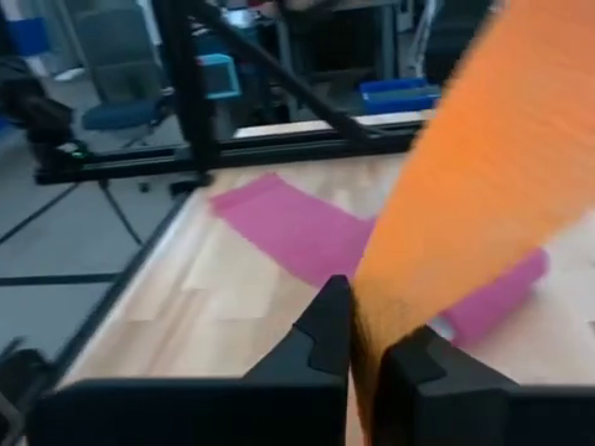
<question>The spot at (189, 404) closer than the spot at (0, 264)? True or false?</question>
<answer>True</answer>
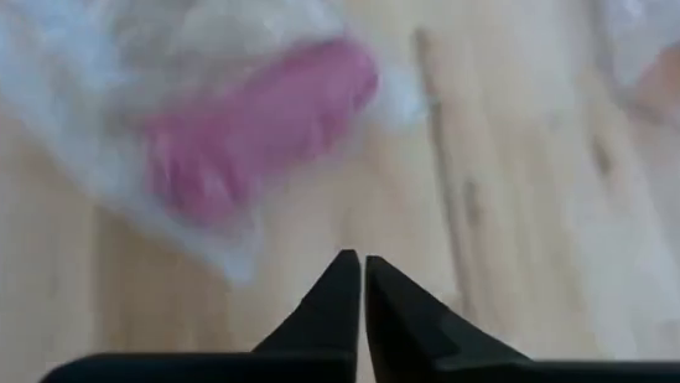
<question>The spot at (177, 234) closer than the spot at (633, 338)? True or false?</question>
<answer>True</answer>
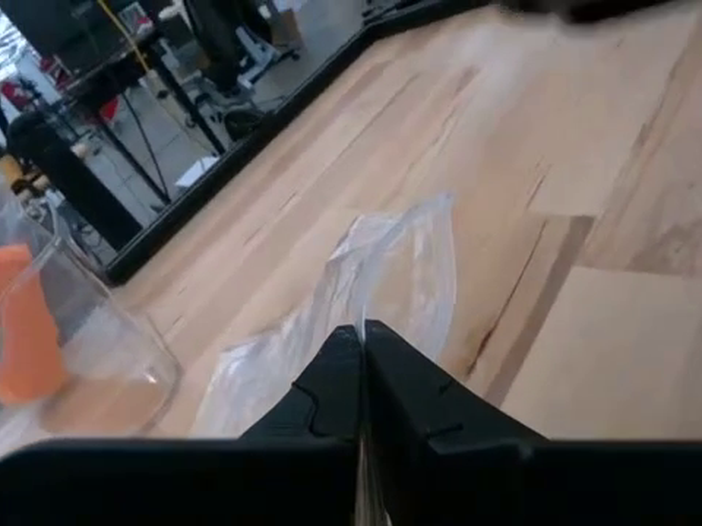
<question>The plastic bag at pixel (394, 271) closer than the spot at (648, 434)? True or false?</question>
<answer>False</answer>
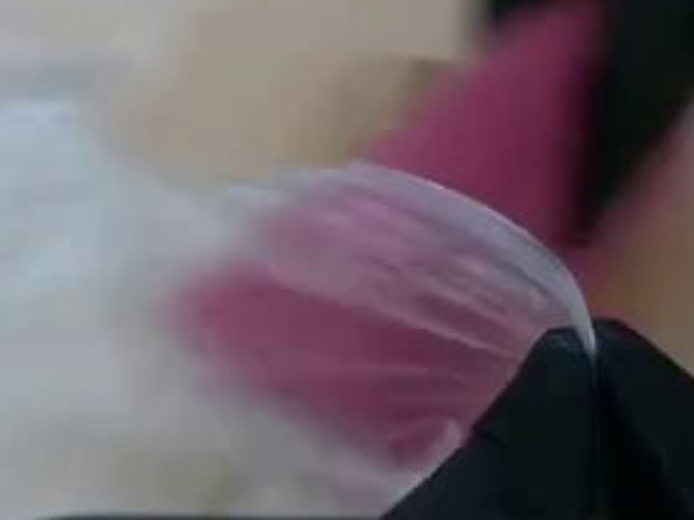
<question>The spot at (603, 304) closer than the spot at (95, 247)? True or false?</question>
<answer>True</answer>
